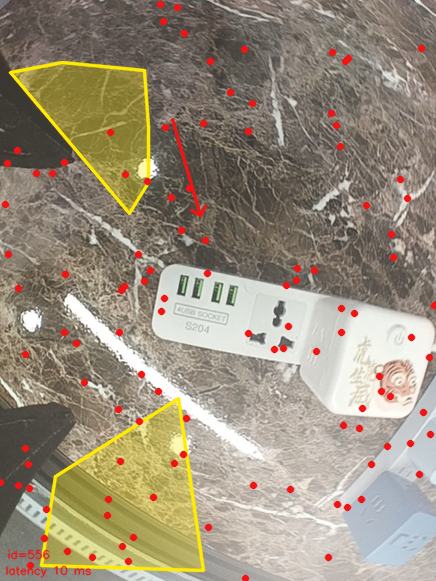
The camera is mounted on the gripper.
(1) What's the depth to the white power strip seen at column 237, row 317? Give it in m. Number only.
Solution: 0.194
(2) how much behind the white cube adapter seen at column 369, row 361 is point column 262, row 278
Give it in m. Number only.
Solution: 0.088
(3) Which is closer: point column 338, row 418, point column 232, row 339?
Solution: point column 232, row 339
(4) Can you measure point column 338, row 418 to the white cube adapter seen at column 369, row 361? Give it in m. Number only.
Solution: 0.126
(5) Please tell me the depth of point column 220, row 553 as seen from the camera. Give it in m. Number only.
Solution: 0.241
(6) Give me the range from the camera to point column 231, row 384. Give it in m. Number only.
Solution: 0.228
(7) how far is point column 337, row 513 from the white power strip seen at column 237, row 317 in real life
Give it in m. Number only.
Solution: 0.243
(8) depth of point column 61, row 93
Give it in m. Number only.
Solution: 0.210
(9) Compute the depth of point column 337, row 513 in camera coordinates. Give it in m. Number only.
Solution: 0.239
